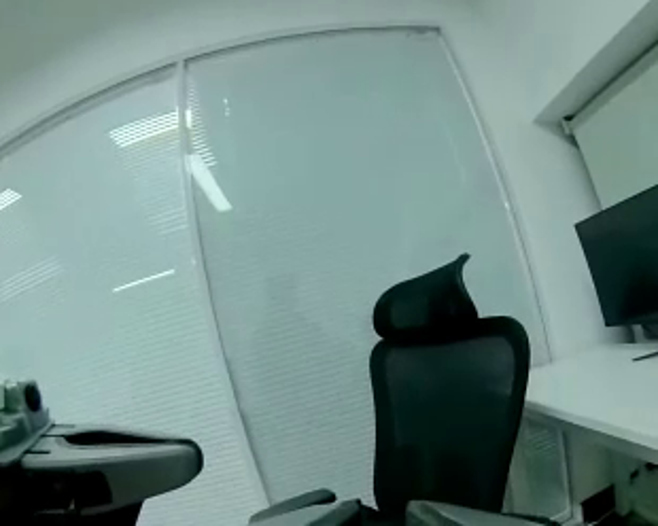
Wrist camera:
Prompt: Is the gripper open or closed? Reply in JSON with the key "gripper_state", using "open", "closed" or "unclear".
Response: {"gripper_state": "unclear"}

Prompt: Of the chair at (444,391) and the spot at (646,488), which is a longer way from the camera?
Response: the spot at (646,488)

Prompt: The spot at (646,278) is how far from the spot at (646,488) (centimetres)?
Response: 111.0 cm

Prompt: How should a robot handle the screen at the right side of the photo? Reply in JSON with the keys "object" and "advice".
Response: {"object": "monitor", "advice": "Hold it by the frame or stand, avoid pressing on the screen, and check for attached cables before moving it."}

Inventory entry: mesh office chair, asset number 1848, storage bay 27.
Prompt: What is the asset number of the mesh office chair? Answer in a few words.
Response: Asset number 1848

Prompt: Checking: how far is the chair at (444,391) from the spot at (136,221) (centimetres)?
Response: 126.9 cm

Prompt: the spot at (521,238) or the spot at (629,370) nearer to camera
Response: the spot at (629,370)

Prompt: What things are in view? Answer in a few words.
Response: Office chair, white desk, monitor, glass partition, window blind, part of a gripper

